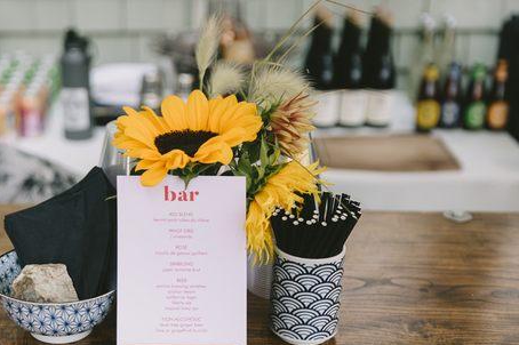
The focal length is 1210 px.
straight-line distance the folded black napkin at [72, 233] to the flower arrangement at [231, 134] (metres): 0.22
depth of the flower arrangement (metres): 1.15
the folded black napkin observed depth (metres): 1.27
